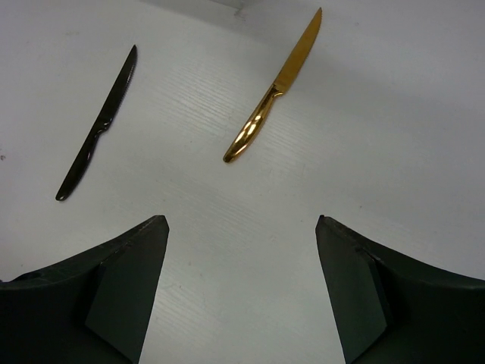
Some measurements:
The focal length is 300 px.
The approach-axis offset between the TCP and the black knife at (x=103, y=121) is 21.3 cm.
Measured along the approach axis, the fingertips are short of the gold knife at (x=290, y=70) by 24.0 cm.
